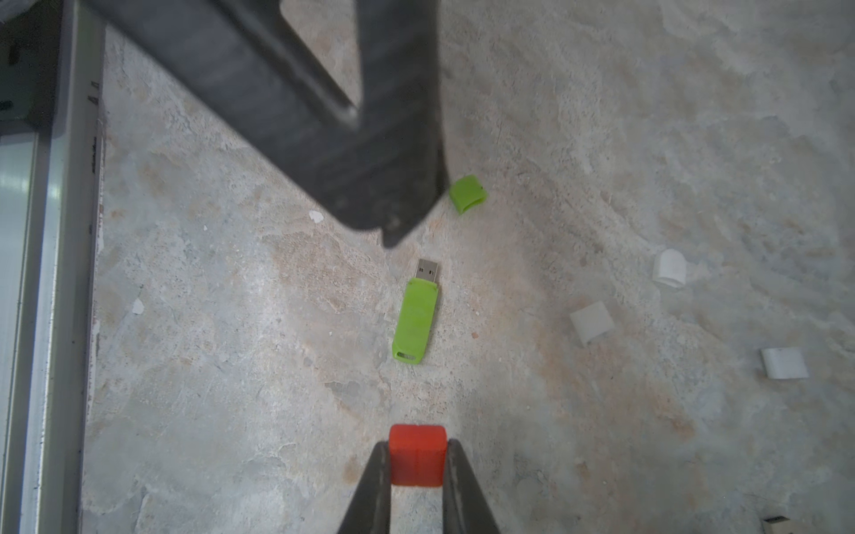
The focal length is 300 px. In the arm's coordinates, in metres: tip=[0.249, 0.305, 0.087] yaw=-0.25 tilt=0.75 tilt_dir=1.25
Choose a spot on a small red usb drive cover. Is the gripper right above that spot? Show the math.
Small red usb drive cover: at (417, 455)
Going straight down, the gripper lands at: (417, 453)
Error right in the picture ≈ -0.001 m
Error up in the picture ≈ 0.003 m
Picture right, in the arm's axes = (cos(yaw), sin(yaw)) = (cos(-0.25), sin(-0.25)) = (0.969, -0.247)
Picture up, in the arm's axes = (-sin(yaw), cos(yaw)) = (0.247, 0.969)
Move = error right × picture right + error up × picture up = -0.001 × (0.969, -0.247) + 0.003 × (0.247, 0.969) = (0.000, 0.003) m
New position = tip + move = (0.249, 0.305) + (0.000, 0.003) = (0.249, 0.308) m
Length of the move = √(0.000² + 0.003²) = 0.003 m
Lined up (within 0.02 m)? 0.003 < 0.02, so yes
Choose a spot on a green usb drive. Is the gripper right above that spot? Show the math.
Green usb drive: at (417, 319)
Going straight down, the gripper lands at: (417, 453)
Error right in the picture ≈ 0.005 m
Error up in the picture ≈ 0.051 m
Picture right, in the arm's axes = (cos(yaw), sin(yaw)) = (cos(-0.25), sin(-0.25)) = (0.969, -0.247)
Picture up, in the arm's axes = (-sin(yaw), cos(yaw)) = (0.247, 0.969)
Move = error right × picture right + error up × picture up = 0.005 × (0.969, -0.247) + 0.051 × (0.247, 0.969) = (0.017, 0.048) m
New position = tip + move = (0.249, 0.305) + (0.017, 0.048) = (0.266, 0.353) m
Length of the move = √(0.017² + 0.048²) = 0.051 m
Lined up (within 0.02 m)? 0.051 ≥ 0.02, so no
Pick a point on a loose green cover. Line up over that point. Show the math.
Loose green cover: at (466, 194)
Going straight down, the gripper lands at: (417, 453)
Error right in the picture ≈ 0.034 m
Error up in the picture ≈ 0.124 m
Picture right, in the arm's axes = (cos(yaw), sin(yaw)) = (cos(-0.25), sin(-0.25)) = (0.969, -0.247)
Picture up, in the arm's axes = (-sin(yaw), cos(yaw)) = (0.247, 0.969)
Move = error right × picture right + error up × picture up = 0.034 × (0.969, -0.247) + 0.124 × (0.247, 0.969) = (0.064, 0.112) m
New position = tip + move = (0.249, 0.305) + (0.064, 0.112) = (0.313, 0.417) m
Length of the move = √(0.064² + 0.112²) = 0.129 m
Already lined up (within 0.02 m)? 0.129 ≥ 0.02, so no
